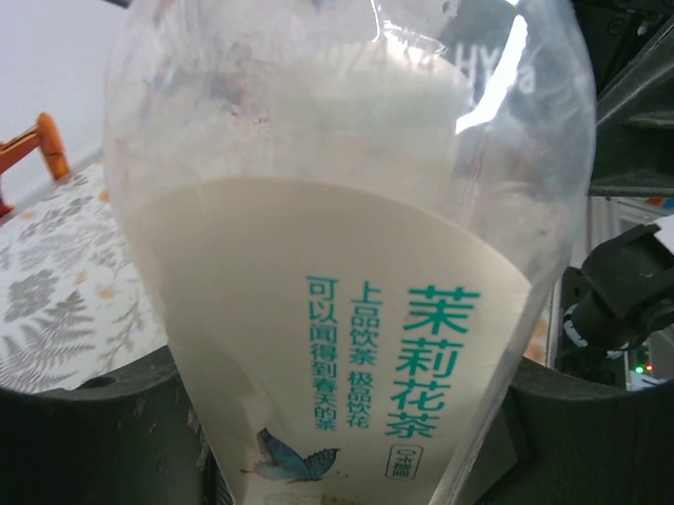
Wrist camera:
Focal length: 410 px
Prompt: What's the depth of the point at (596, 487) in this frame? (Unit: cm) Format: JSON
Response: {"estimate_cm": 5.2}

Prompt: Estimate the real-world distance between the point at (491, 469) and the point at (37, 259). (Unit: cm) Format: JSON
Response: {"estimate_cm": 59.7}

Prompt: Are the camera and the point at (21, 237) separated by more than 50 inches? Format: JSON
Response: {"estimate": false}

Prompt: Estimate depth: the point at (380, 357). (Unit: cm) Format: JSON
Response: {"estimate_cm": 6.6}

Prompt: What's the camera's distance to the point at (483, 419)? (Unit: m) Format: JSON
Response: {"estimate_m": 0.076}

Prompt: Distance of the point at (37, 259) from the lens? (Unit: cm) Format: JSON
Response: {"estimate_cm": 51.6}

